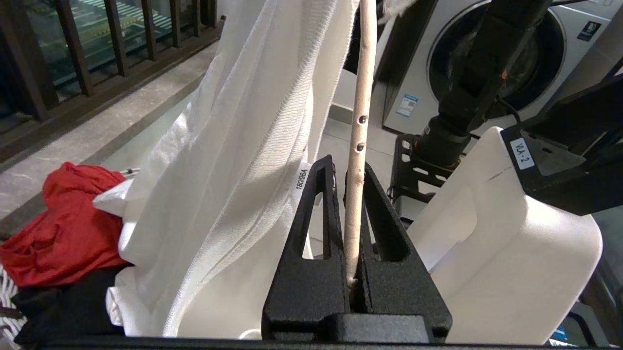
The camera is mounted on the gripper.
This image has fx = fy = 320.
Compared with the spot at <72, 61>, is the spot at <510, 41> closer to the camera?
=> yes
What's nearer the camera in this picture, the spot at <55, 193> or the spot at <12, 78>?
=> the spot at <55, 193>
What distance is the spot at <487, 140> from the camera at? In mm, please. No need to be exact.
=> 312 millimetres
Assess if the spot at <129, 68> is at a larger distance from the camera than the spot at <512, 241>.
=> yes
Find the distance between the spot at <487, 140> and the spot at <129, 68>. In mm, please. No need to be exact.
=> 941 millimetres
